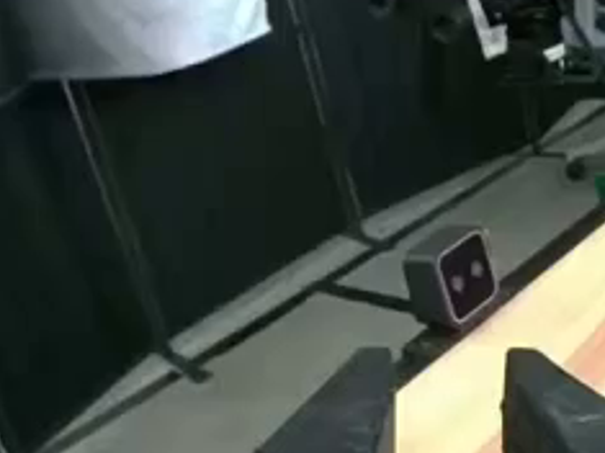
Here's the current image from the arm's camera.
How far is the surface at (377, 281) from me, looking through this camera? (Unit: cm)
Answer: 229.8 cm, roughly.
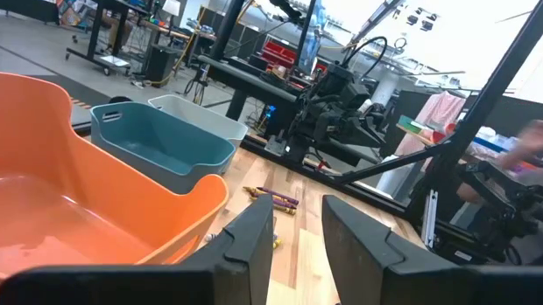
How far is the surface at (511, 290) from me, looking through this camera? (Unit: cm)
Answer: 3.5 cm, roughly.
